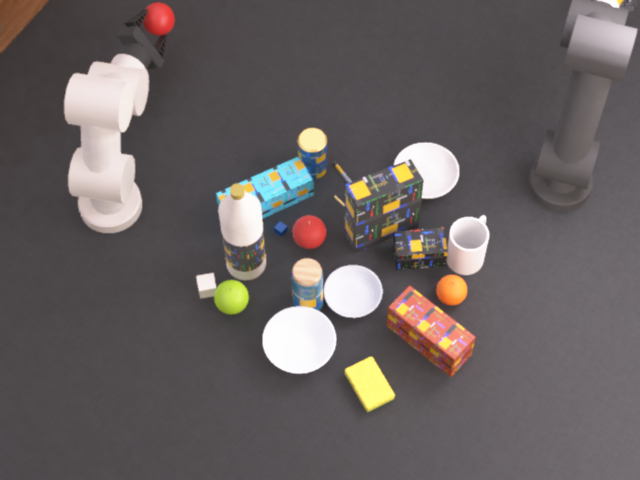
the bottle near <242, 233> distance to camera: 2.63 meters
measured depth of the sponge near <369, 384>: 2.66 meters
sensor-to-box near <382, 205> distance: 2.71 meters
